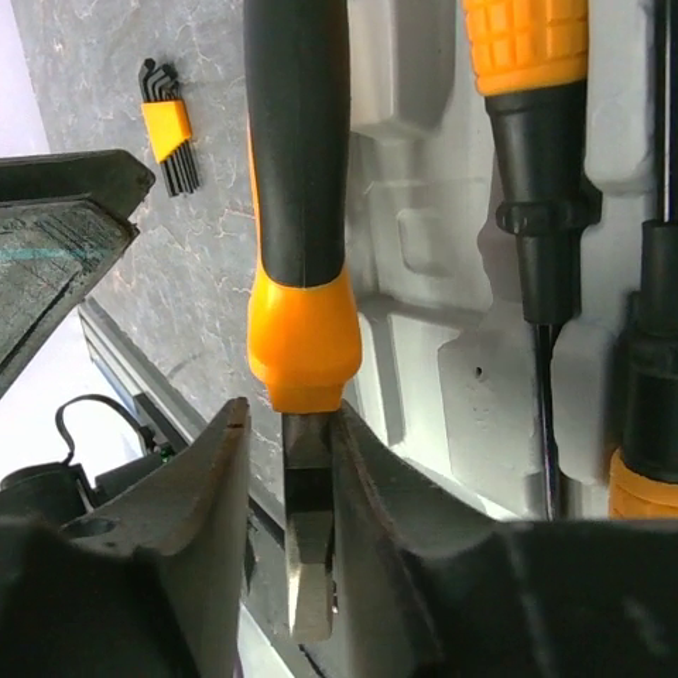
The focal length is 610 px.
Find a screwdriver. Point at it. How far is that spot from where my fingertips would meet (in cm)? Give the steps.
Where the fingertips would meet: pixel (289, 412), depth ≈ 14.9 cm
Screwdriver: pixel (302, 321), depth ≈ 11.0 cm
Forward = object depth − fingertip depth = 11.0 − 14.9 = -3.9 cm
Right of the fingertips ≈ 0.3 cm
Down from the fingertips ≈ -2.1 cm
Distance = √(forward² + right² + down²) = √((-3.9)² + 0.3² + (-2.1)²) = 4.4 cm
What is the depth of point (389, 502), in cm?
8.4
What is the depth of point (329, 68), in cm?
8.9
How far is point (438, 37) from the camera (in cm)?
12.5
